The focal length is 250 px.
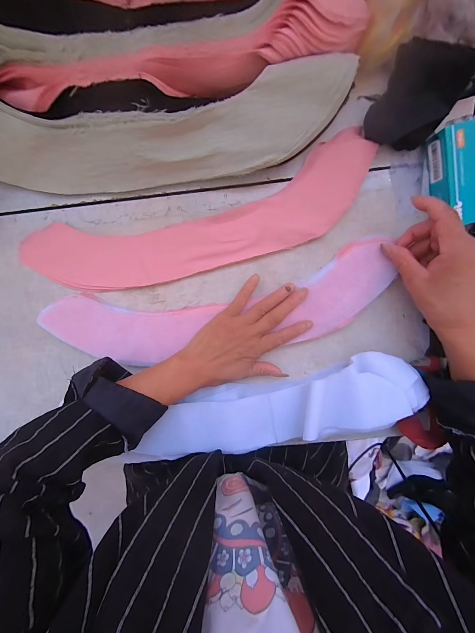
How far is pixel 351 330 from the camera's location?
13.00 inches

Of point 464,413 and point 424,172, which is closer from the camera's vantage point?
point 464,413

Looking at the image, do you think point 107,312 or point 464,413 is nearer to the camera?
point 464,413

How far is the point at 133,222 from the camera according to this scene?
320 millimetres

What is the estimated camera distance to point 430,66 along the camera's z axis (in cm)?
25.9

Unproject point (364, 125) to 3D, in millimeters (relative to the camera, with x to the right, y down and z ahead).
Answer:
(142, -214, 303)

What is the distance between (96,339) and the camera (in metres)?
0.32

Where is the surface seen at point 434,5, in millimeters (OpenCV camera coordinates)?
(178, -281, 251)

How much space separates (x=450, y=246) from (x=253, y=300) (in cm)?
19.8

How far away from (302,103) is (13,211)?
14.20 inches

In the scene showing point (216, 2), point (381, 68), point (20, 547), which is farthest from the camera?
point (381, 68)

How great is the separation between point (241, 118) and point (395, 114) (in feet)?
0.54

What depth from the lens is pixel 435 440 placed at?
0.32 m

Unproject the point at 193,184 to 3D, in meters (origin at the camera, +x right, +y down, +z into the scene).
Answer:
(-0.054, -0.157, 0.311)

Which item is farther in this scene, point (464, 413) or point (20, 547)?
point (464, 413)

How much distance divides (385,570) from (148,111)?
43.0 cm

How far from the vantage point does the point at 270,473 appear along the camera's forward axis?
241 millimetres

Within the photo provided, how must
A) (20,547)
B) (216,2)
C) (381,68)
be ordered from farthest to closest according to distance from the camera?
(381,68), (216,2), (20,547)

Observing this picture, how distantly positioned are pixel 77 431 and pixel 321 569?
0.723 feet

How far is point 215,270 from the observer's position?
323 millimetres

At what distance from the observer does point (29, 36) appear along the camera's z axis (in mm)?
247

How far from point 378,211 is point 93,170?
33.5 centimetres

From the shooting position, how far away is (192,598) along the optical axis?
6.12 inches
